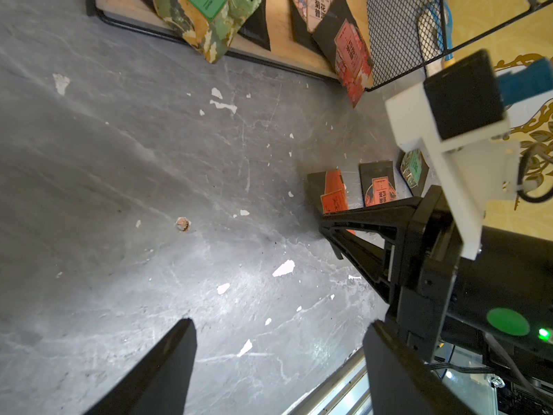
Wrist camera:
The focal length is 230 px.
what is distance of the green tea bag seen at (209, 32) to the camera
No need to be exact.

About 16 centimetres

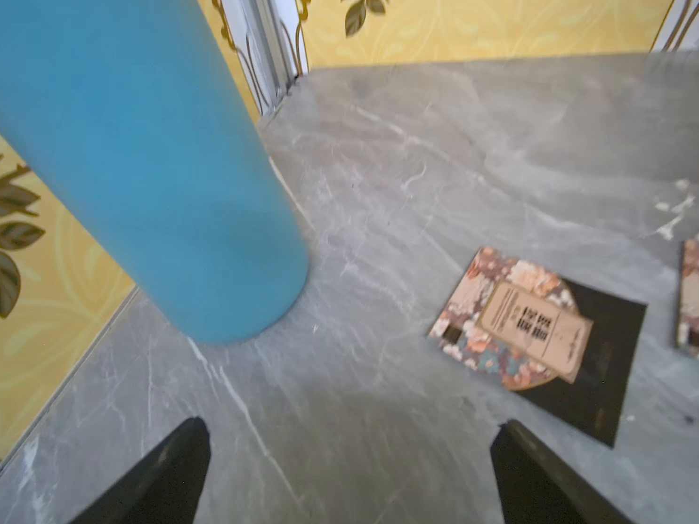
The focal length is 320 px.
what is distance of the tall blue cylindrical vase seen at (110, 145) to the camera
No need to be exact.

About 11 centimetres

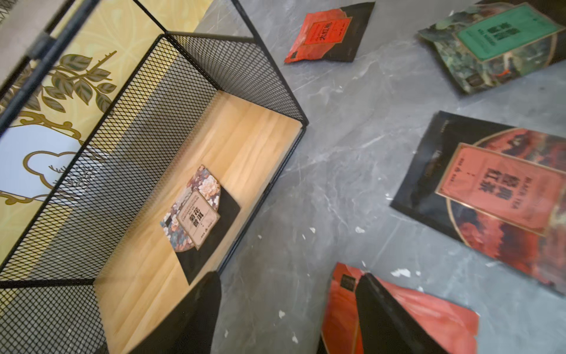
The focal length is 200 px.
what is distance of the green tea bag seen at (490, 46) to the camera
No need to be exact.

About 15 centimetres

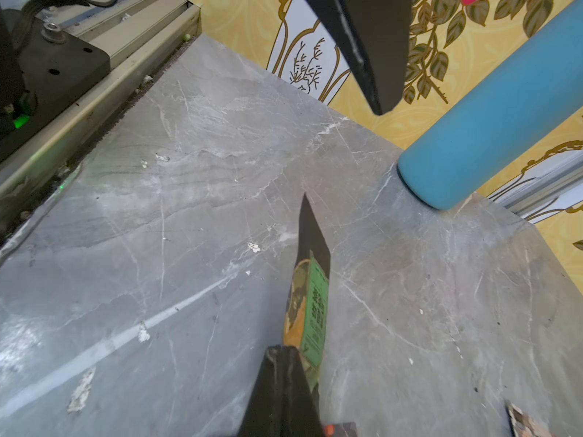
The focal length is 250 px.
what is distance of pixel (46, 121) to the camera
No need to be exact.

About 14 centimetres

